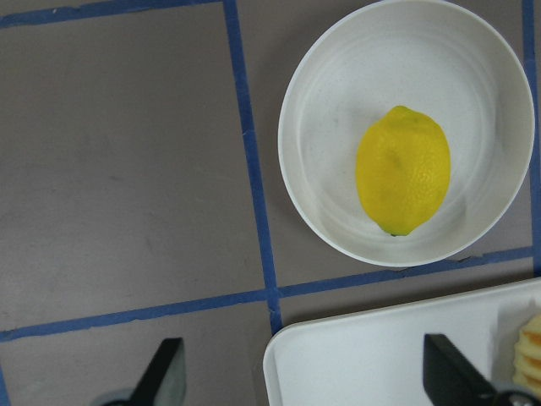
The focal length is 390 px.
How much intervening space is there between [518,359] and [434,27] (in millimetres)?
293

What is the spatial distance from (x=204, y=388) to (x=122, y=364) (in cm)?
7.3

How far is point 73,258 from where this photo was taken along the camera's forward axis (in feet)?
1.035

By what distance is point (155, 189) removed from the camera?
311mm

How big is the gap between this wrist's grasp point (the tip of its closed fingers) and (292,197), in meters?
0.146

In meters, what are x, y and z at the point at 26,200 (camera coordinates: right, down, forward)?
(-0.191, -0.002, 0.305)

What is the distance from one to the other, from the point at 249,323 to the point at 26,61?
0.267 meters

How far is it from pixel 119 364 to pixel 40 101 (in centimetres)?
22.2

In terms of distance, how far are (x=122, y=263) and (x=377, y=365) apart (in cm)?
23.8

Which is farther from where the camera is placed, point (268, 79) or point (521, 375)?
point (521, 375)

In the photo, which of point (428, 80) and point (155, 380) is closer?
point (155, 380)

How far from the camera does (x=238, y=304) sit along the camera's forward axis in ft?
1.092

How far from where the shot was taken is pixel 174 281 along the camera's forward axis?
0.325 metres

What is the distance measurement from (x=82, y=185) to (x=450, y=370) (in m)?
0.283

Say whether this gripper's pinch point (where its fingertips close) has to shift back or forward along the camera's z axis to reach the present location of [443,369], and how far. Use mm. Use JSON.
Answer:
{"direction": "back", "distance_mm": 32}

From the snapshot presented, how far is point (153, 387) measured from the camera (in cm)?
11.3

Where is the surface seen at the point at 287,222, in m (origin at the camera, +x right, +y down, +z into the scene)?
(0.013, 0.016, 0.324)

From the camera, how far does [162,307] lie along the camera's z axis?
0.328 m

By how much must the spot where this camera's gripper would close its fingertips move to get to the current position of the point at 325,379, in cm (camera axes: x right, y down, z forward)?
(3.6, 9.8, 18.7)

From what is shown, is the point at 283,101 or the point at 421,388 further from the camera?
the point at 421,388

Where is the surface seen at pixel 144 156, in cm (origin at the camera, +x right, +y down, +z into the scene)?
(-9.9, -3.7, 30.6)

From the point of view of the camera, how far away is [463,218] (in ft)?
1.064

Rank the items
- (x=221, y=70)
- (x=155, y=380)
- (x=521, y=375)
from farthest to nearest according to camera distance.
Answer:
(x=521, y=375) > (x=221, y=70) > (x=155, y=380)

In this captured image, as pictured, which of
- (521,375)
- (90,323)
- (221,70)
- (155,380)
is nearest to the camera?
(155,380)

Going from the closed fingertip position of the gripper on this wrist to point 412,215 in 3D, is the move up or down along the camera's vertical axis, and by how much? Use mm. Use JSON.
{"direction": "up", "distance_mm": 49}

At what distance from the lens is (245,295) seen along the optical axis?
332mm

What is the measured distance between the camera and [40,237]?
0.311 metres
